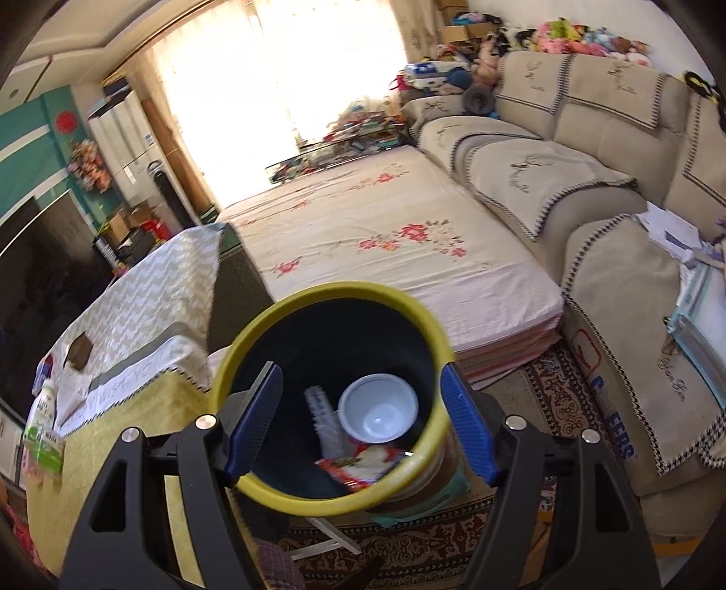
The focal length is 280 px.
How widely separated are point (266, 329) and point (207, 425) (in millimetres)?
238

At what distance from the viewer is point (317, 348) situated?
33.8cm

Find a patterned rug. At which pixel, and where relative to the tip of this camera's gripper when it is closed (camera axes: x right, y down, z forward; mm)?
(558, 400), offset (642, 297, 564)

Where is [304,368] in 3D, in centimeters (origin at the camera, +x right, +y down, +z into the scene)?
(-7.1, 9.1, 34.4)

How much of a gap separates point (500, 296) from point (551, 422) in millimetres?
451

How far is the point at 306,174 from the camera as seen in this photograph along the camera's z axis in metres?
2.27

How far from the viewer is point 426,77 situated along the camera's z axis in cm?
156.8

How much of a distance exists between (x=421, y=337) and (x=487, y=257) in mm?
822

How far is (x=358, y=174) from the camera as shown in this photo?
188.2 centimetres

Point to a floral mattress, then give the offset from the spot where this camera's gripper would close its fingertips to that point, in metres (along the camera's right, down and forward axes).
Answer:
(386, 236), offset (0.114, -0.301, 1.073)

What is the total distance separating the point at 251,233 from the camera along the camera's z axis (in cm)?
167.7

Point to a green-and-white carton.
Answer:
(43, 435)

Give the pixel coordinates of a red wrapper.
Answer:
(363, 467)

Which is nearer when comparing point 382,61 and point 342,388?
point 342,388

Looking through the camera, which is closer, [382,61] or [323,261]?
[323,261]

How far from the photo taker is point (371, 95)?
2.13 m

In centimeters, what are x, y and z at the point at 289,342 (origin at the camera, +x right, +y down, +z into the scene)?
(-8.4, 5.4, 32.2)

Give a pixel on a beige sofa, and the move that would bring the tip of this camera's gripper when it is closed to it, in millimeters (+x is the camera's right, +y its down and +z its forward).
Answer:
(566, 172), offset (701, -459, 554)

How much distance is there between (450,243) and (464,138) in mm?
633

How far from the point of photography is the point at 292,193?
1988mm

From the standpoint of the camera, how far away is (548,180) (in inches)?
27.42

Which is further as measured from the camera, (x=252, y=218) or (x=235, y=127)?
(x=235, y=127)

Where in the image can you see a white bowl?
[379,413]
